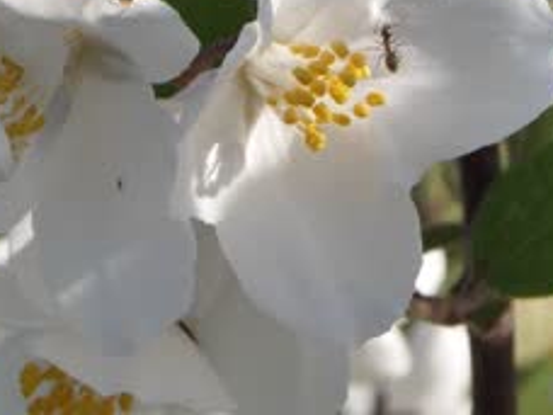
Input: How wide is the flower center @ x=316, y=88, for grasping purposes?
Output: 1.1cm.
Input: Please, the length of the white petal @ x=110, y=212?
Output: 2.2cm.
